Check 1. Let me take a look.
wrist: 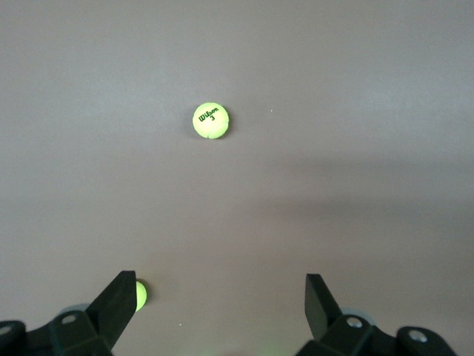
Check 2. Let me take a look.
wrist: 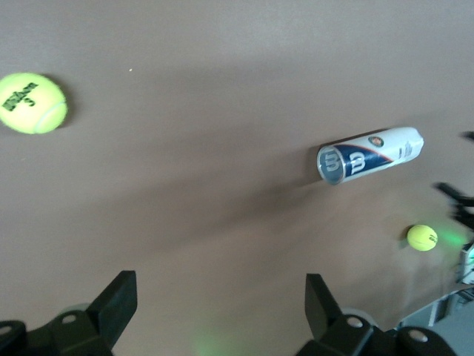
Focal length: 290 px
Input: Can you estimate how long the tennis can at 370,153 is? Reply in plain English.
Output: I'd put the tennis can at 370,153 at 226 millimeters.
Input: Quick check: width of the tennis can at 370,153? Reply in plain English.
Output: Probably around 75 millimeters.
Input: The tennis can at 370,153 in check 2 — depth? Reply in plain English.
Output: Roughly 527 millimeters.
